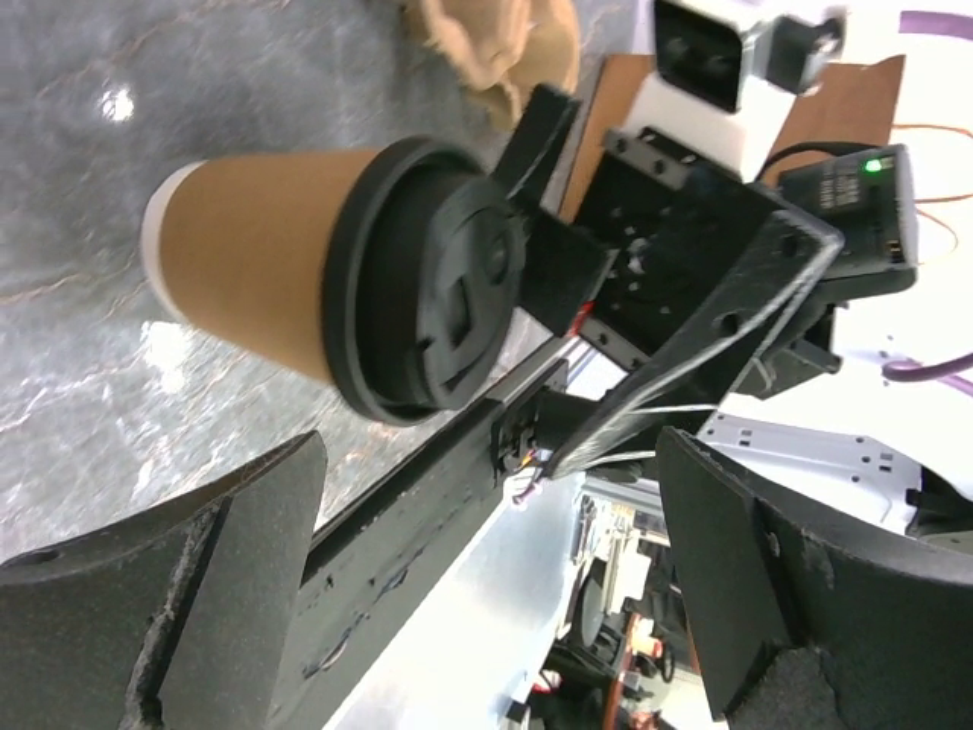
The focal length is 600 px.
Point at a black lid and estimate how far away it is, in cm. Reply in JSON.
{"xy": [423, 266], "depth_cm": 14.8}
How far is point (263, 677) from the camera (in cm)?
11.1
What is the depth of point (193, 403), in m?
0.231
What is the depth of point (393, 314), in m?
0.152
